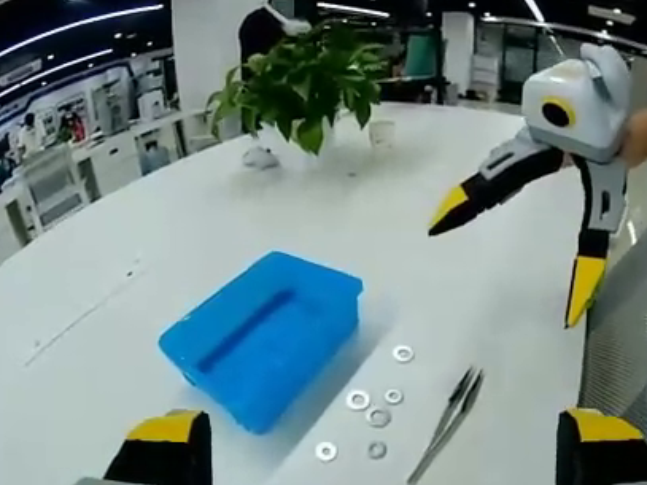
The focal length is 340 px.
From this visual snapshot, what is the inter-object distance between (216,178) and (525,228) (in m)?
0.707

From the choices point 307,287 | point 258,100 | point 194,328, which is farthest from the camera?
point 258,100

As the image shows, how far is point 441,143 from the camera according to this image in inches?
35.82

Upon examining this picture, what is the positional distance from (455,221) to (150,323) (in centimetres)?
36.5

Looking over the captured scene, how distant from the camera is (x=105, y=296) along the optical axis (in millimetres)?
431

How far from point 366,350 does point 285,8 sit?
5.486 ft

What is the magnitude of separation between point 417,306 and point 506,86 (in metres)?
6.640

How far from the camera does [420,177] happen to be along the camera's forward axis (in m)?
0.678

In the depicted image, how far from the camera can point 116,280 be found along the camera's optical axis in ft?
1.524

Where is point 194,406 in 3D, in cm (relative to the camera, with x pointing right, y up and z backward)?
(-12.4, -14.4, -26.6)

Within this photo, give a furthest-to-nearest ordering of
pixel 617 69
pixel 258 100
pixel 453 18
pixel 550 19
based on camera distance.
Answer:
pixel 453 18, pixel 550 19, pixel 258 100, pixel 617 69

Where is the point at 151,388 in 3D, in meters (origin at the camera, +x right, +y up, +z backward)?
(-0.180, -0.140, -0.285)

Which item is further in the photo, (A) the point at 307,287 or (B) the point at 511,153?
(A) the point at 307,287

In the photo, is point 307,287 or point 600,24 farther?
point 600,24

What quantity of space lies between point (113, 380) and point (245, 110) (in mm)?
595

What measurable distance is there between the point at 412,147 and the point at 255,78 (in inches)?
18.59

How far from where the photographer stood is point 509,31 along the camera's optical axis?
15.319 feet

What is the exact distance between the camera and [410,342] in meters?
0.304

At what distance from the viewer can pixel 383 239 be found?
0.476 meters

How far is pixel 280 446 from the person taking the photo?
22.7 centimetres

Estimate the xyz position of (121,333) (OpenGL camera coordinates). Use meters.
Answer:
(-0.262, -0.106, -0.361)

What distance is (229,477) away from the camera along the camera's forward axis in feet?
0.670

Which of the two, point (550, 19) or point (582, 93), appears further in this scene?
point (550, 19)
